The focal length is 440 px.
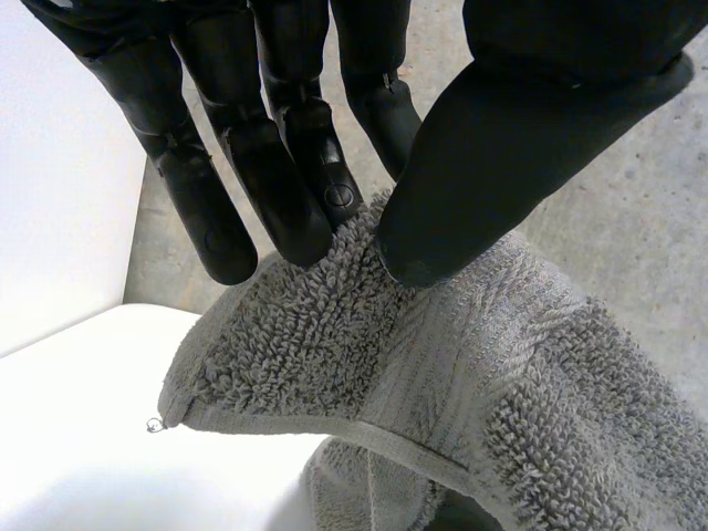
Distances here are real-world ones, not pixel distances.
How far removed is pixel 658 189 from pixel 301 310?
0.69 metres

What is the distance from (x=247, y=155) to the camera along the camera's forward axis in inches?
4.69

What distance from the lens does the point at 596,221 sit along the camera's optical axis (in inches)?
24.92

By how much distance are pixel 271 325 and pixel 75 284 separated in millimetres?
488

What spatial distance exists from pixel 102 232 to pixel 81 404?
0.818 ft

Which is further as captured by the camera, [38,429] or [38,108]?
[38,108]

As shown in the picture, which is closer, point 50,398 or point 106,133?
point 50,398

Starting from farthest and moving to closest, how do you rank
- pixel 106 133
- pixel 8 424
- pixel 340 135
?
pixel 340 135
pixel 106 133
pixel 8 424

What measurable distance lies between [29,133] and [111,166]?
13.9cm

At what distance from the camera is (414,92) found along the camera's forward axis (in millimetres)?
605

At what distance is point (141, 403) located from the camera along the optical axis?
38.5cm

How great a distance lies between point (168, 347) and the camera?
51.2 cm

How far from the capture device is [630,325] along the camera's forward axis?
2.161 ft

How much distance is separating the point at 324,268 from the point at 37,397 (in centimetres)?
36.8

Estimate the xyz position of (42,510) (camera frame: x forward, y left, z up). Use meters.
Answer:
(0.253, 0.183, -0.142)

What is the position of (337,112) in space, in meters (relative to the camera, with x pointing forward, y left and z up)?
(0.608, 0.024, 0.220)

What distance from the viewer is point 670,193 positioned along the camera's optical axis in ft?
2.06

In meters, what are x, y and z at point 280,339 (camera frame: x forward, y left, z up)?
(0.123, 0.021, -0.020)

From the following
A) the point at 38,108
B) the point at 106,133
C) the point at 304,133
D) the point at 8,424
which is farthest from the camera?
the point at 106,133

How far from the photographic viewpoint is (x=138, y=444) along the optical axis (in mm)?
328

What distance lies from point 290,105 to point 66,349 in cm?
44.3

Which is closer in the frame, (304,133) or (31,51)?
(304,133)

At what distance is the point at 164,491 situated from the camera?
287 millimetres
